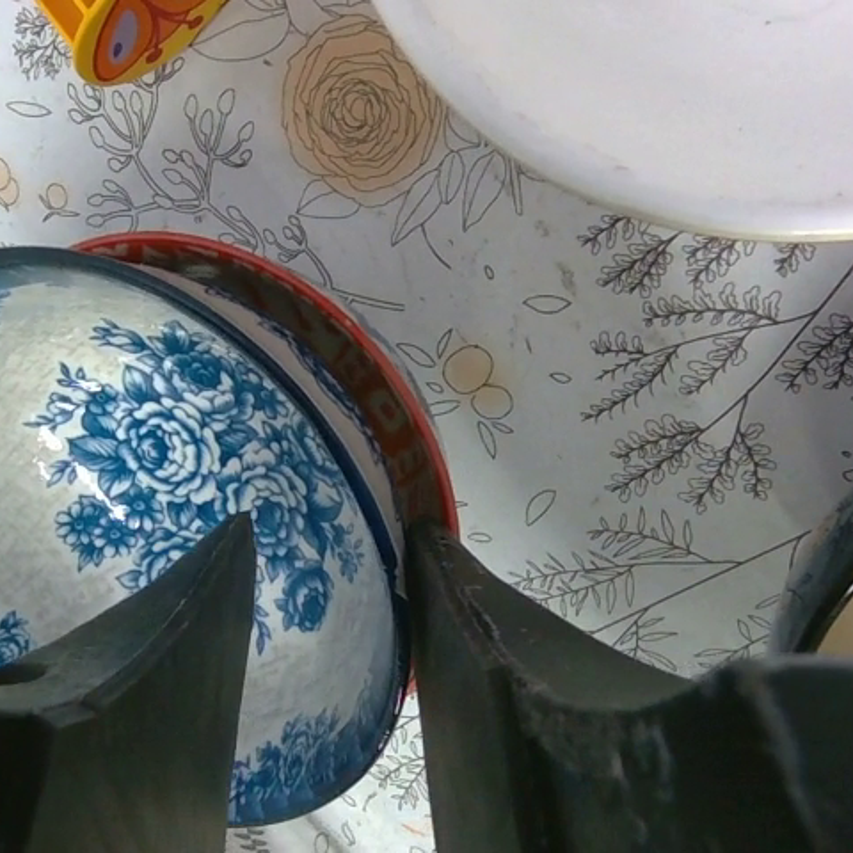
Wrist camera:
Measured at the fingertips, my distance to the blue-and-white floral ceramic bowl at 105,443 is 55 millimetres.
